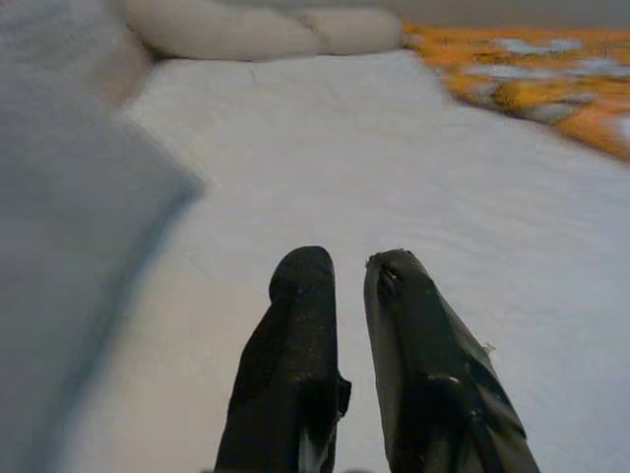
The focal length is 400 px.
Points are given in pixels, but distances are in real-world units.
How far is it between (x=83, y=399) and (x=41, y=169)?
0.15 meters

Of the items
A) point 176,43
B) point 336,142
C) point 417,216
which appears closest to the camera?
point 417,216

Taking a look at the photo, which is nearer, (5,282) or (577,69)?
(5,282)

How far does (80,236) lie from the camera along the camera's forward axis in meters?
0.27

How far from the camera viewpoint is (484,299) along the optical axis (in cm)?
35.3

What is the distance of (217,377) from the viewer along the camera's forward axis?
28.1 cm

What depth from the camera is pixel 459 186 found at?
0.51 metres

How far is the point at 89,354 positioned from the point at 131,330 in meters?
0.04

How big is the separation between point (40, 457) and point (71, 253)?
4.63 inches

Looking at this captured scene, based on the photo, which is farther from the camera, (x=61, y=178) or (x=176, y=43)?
(x=176, y=43)

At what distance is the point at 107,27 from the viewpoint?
785 mm

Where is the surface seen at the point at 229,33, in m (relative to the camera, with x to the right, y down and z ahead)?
(-0.219, -0.506, 0.965)

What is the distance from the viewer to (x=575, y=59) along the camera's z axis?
1058 millimetres

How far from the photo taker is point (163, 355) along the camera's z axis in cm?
29.3

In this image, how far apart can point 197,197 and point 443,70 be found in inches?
28.16

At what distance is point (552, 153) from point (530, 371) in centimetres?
42.9

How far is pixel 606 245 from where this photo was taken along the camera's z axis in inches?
16.58

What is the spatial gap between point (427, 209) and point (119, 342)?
343mm

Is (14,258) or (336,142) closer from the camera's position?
(14,258)

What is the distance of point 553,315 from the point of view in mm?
339

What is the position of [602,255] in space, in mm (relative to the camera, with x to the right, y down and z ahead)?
(290, 15, 407)

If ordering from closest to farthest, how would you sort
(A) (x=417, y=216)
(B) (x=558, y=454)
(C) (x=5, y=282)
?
(C) (x=5, y=282) < (B) (x=558, y=454) < (A) (x=417, y=216)

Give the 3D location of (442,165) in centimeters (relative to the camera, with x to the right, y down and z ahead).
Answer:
(17.3, -10.6, 56.2)
